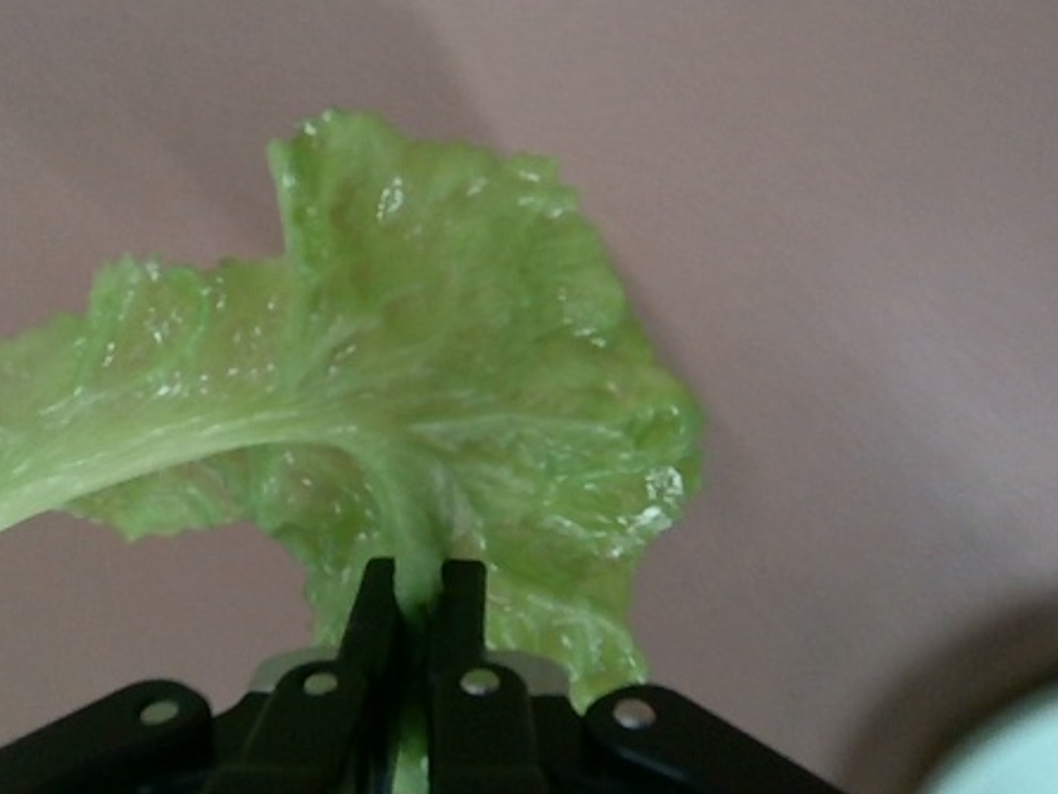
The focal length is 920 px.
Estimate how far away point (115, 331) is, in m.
0.16
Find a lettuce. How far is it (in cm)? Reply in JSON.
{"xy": [429, 386], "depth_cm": 15.5}
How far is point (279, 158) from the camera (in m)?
0.16
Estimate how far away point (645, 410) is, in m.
0.16
